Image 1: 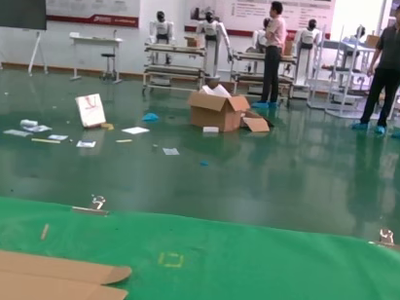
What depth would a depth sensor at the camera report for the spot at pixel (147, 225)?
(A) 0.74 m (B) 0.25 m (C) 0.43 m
(A)
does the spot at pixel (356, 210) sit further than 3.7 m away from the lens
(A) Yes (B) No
(B)
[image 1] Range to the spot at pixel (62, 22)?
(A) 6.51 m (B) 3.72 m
(A)
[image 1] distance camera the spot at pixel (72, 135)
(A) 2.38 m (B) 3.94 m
(B)
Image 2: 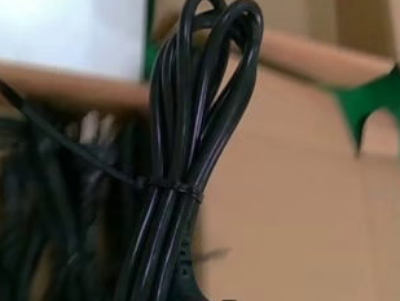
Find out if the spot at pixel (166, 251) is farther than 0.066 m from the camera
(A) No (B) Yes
(B)
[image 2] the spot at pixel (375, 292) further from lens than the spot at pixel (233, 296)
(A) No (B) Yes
(B)
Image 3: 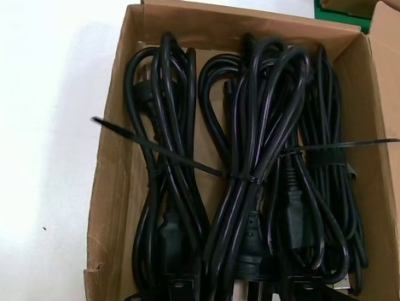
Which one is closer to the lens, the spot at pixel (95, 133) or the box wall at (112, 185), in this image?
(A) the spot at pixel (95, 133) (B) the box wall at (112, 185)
(B)
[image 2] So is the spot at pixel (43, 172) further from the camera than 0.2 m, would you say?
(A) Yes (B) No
(A)
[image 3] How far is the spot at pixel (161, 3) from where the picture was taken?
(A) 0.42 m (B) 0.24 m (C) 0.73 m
(B)
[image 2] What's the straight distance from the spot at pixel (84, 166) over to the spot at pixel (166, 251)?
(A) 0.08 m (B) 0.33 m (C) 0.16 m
(C)
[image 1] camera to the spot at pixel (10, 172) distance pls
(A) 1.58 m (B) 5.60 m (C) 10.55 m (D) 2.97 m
(D)
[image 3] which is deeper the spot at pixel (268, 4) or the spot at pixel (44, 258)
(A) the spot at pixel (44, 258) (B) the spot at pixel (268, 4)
(B)
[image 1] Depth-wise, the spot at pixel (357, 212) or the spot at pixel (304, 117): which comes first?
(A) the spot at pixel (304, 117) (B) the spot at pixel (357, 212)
(B)
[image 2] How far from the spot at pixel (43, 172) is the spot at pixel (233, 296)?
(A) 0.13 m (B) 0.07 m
(A)
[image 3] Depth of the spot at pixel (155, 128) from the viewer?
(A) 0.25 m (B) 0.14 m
(A)
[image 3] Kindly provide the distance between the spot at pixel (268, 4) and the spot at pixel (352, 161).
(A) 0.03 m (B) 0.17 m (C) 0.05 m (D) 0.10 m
(B)
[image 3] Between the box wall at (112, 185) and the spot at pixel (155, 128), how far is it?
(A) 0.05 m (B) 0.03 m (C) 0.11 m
(A)
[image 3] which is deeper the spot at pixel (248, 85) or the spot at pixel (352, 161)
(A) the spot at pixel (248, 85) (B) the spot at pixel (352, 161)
(B)
